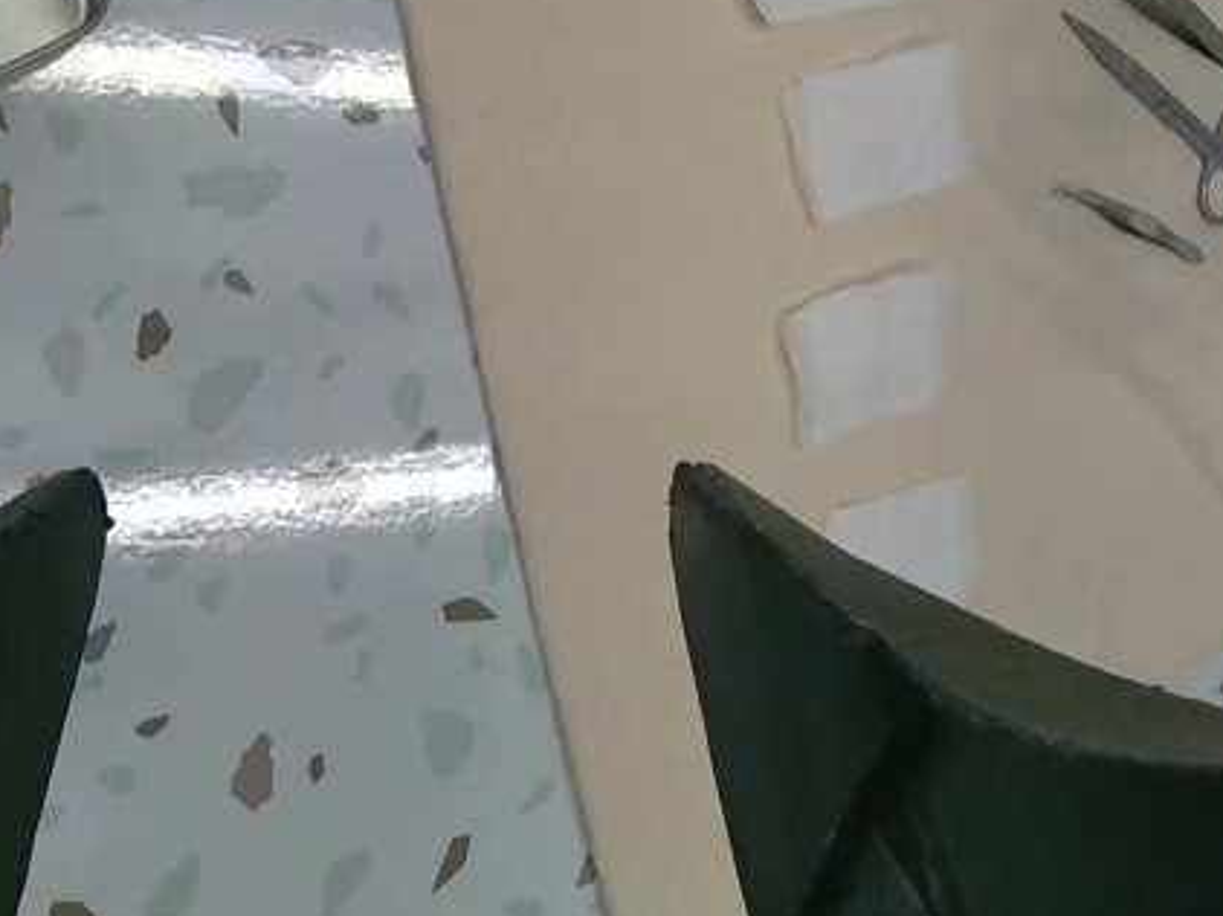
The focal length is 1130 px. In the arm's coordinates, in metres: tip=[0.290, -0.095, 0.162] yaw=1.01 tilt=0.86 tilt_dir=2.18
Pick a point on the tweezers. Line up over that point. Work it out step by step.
Tweezers: pixel (1163, 7)
Going straight down, the gripper lands at: (159, 348)
Error right in the image ≈ 0.393 m
Error up in the image ≈ 0.117 m
Image right, in the arm's axes = (cos(yaw), sin(yaw)) = (cos(1.01), sin(1.01)) = (0.532, 0.847)
Image up, in the arm's axes = (-sin(yaw), cos(yaw)) = (-0.847, 0.532)
Move = error right * image right + error up * image up = 0.393 * (0.532, 0.847) + 0.117 * (-0.847, 0.532) = (0.110, 0.395) m
Goal = tip + move = (0.290, -0.095) + (0.110, 0.395) = (0.400, 0.300) m
Length of the move = sqrt(0.110^2 + 0.395^2) = 0.410 m
Lined up to begin with (within 0.02 m)? 0.410 >= 0.02, so no
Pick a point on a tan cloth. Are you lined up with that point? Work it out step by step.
Tan cloth: pixel (1143, 418)
Going straight down, the gripper lands at: (159, 348)
Error right in the image ≈ 0.396 m
Error up in the image ≈ -0.049 m
Image right, in the arm's axes = (cos(yaw), sin(yaw)) = (cos(1.01), sin(1.01)) = (0.532, 0.847)
Image up, in the arm's axes = (-sin(yaw), cos(yaw)) = (-0.847, 0.532)
Move = error right * image right + error up * image up = 0.396 * (0.532, 0.847) + (-0.049) * (-0.847, 0.532) = (0.252, 0.309) m
Goal = tip + move = (0.290, -0.095) + (0.252, 0.309) = (0.542, 0.214) m
Length of the move = sqrt(0.252^2 + 0.309^2) = 0.399 m
Lined up (within 0.02 m)? 0.399 >= 0.02, so no
